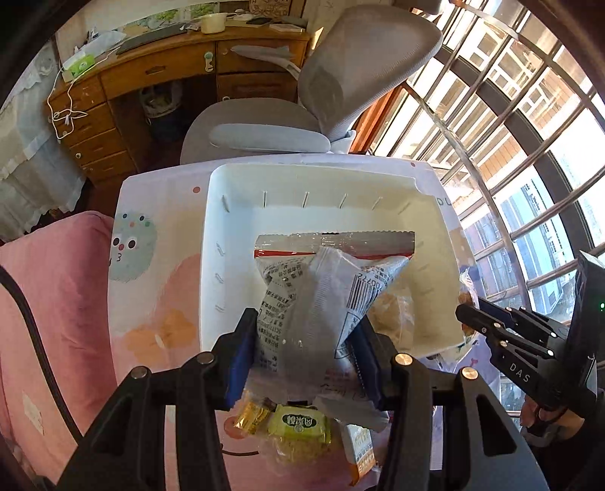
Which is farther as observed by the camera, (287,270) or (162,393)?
(287,270)

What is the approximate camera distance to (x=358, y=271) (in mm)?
95

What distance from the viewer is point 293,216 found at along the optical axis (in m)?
0.344

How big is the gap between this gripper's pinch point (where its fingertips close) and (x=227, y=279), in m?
0.188

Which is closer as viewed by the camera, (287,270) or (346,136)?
(287,270)

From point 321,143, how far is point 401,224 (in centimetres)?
21.6

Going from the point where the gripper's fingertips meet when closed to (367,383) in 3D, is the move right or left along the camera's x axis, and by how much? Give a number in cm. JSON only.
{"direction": "right", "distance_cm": 2.5}

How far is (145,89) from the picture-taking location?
0.815 metres

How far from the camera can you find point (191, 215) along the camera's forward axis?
12.58 inches

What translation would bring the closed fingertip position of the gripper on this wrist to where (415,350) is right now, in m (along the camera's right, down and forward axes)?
(0.141, 0.083, 0.116)

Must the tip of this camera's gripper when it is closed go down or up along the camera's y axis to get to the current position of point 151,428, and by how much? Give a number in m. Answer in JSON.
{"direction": "down", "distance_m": 0.018}

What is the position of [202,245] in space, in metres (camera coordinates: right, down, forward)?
(-0.096, -0.010, 0.213)

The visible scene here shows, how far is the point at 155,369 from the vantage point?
235mm

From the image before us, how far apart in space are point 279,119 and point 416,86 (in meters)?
0.478

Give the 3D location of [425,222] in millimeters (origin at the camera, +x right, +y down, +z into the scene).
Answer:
(194, -51, 326)

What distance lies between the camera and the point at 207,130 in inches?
25.16

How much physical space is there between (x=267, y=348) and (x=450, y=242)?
0.293m

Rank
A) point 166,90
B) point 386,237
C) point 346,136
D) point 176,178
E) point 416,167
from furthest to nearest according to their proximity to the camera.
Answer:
point 166,90
point 346,136
point 416,167
point 176,178
point 386,237

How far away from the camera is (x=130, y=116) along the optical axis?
77.1 centimetres

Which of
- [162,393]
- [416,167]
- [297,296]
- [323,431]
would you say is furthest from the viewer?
[416,167]

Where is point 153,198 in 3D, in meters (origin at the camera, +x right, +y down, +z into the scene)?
(-0.241, -0.094, 0.318)

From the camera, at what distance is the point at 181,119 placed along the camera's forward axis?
104.6 cm

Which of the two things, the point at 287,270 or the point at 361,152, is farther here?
the point at 361,152

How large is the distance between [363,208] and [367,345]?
1.040 feet

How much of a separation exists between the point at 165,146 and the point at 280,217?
1277 mm

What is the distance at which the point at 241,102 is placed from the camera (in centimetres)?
71.4

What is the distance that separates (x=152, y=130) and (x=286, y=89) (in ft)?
2.730
